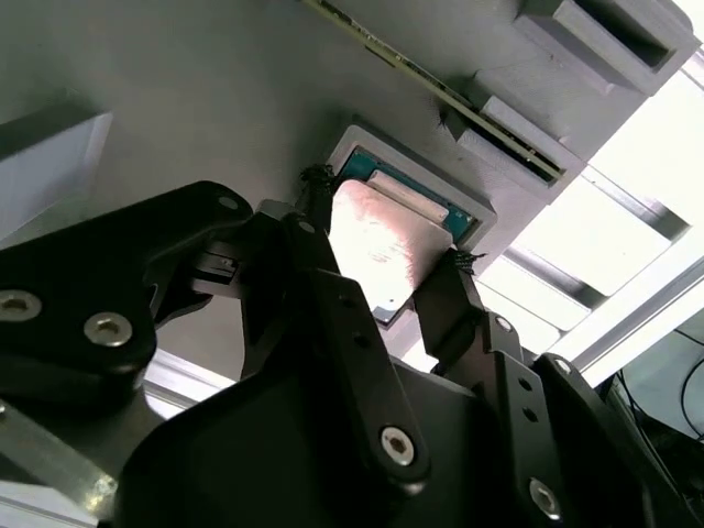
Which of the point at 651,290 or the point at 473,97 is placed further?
the point at 651,290

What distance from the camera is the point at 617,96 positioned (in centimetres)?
13.3

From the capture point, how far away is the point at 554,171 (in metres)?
0.119

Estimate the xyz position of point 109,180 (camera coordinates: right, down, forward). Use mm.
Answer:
(-86, -29, 155)

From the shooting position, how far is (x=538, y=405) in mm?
89

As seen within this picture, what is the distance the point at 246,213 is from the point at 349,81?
58mm

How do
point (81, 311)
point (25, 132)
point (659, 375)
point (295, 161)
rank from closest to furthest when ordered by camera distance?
1. point (81, 311)
2. point (25, 132)
3. point (295, 161)
4. point (659, 375)

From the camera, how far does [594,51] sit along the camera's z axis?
0.107 m

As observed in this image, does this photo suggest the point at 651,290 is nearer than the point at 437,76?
No

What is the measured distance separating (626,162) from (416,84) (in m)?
0.081

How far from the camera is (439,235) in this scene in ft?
0.469

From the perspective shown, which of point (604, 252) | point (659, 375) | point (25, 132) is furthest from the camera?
point (659, 375)

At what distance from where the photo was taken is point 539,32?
123 mm

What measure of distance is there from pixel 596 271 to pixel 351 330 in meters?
0.138

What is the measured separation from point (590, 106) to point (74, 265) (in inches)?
5.70

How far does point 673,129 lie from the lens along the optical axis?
145mm

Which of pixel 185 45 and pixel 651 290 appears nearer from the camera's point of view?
pixel 185 45

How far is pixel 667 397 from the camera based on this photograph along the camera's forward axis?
3.892ft

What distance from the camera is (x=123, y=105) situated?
0.141m

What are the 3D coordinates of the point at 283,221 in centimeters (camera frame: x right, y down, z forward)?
(-1.7, -1.0, 11.2)

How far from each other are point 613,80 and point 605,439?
0.315 ft

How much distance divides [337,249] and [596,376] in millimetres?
147

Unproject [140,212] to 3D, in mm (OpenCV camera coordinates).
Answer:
(-43, -10, 90)
